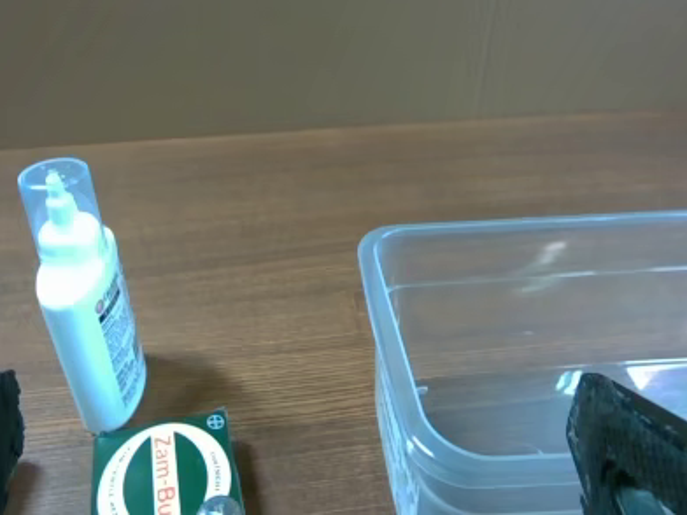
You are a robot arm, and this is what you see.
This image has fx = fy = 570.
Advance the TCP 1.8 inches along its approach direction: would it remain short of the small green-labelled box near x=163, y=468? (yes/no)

Yes

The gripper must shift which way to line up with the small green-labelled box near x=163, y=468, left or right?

Left

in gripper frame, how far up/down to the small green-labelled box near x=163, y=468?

Down 5.4 inches

